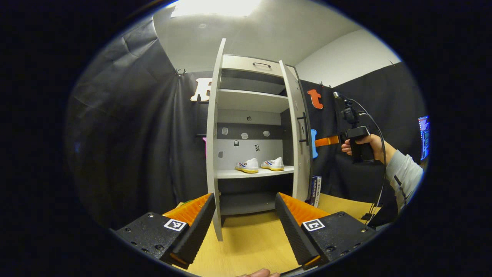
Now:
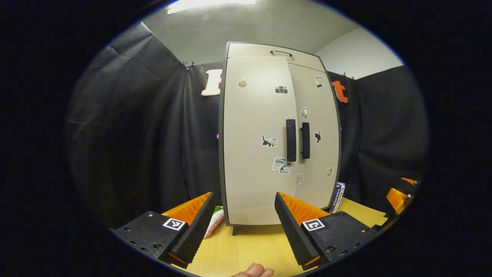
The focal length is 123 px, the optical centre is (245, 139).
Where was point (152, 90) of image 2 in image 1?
[149, 92]
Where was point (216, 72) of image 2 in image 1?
[205, 81]
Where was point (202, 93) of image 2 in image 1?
[191, 99]
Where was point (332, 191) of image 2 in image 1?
[309, 183]
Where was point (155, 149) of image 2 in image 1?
[146, 145]
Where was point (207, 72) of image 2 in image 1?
[197, 80]
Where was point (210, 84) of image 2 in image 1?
[199, 91]
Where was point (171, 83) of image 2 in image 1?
[165, 87]
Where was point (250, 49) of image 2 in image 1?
[236, 61]
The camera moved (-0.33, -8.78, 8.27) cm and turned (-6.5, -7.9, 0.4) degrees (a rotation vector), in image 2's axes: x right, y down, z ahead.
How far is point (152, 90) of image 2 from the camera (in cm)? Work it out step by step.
Same point in image 1: (149, 92)
Lens distortion: too large to triangulate
Depth by eye ≈ 49.9 cm
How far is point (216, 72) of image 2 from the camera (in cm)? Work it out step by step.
Same point in image 1: (205, 81)
Lens distortion: too large to triangulate
Depth by eye ≈ 88.0 cm
